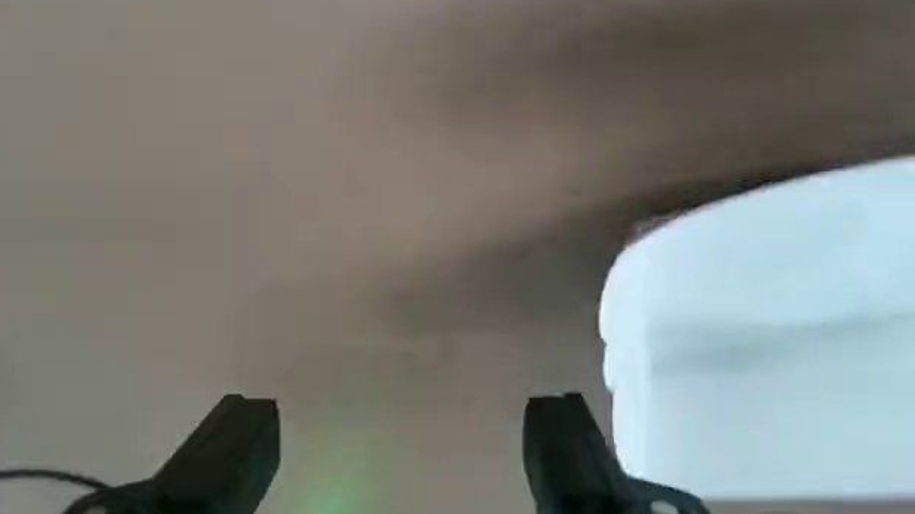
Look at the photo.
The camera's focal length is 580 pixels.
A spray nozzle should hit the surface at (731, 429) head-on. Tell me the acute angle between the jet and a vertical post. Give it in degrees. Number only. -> 41
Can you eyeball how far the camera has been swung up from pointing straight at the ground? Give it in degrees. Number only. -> 34
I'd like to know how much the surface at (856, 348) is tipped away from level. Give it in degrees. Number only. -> 11
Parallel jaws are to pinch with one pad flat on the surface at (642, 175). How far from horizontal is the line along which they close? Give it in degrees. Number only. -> 90
